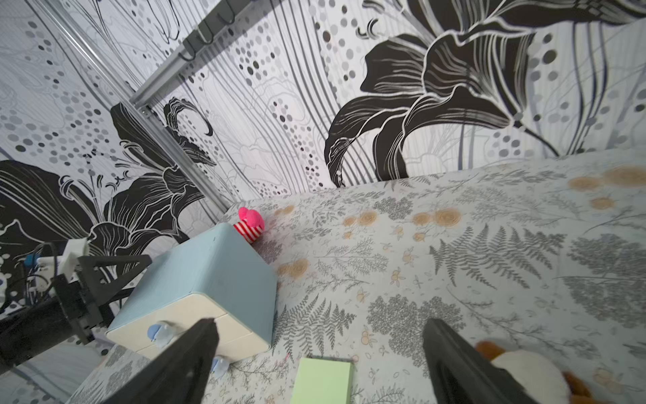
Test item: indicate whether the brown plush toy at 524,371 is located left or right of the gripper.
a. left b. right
b

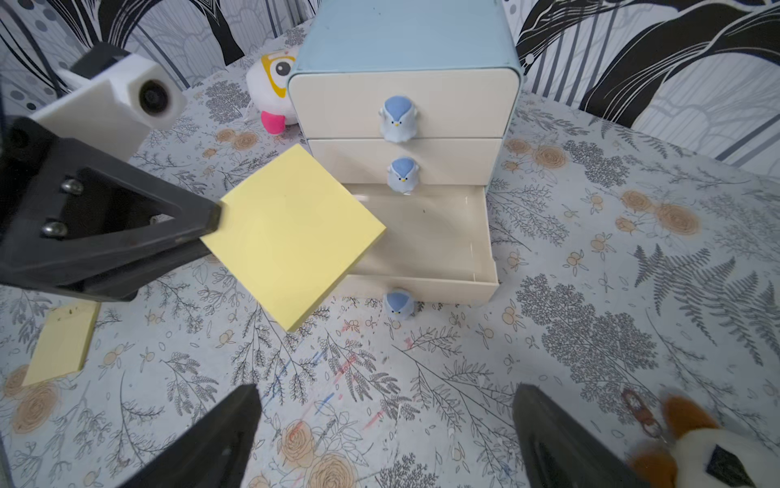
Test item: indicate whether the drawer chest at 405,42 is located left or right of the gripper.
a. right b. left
a

